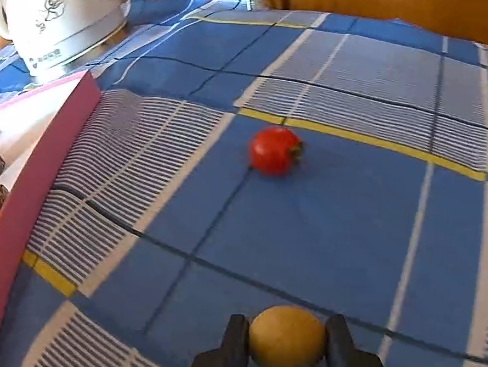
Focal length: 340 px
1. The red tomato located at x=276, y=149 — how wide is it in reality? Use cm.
Around 2.7 cm, I'd say.
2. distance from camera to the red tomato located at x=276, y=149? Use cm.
17.1 cm or so.
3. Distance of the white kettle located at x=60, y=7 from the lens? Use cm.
The camera is 24.5 cm from the white kettle located at x=60, y=7.
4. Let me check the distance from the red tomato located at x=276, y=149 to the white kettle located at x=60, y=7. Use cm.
Around 32.7 cm.
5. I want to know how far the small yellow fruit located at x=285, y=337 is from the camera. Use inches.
It's roughly 4.2 in from the lens.
